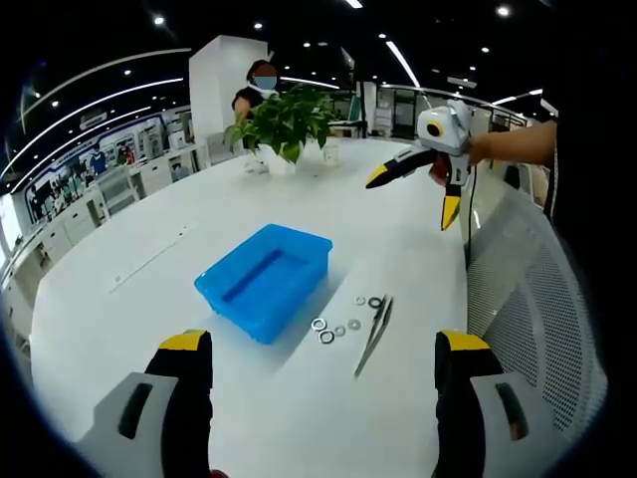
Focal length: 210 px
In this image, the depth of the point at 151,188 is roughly 1.77 m.
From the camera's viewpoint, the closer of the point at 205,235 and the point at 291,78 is the point at 205,235.
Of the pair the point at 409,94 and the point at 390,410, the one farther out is the point at 409,94.
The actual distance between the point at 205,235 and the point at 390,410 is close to 0.46 m.
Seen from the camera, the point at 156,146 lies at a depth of 2.36 m.
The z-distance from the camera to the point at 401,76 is 4.07 m.
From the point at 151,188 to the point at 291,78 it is 4.46 m.
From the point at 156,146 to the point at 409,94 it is 6.00 m.
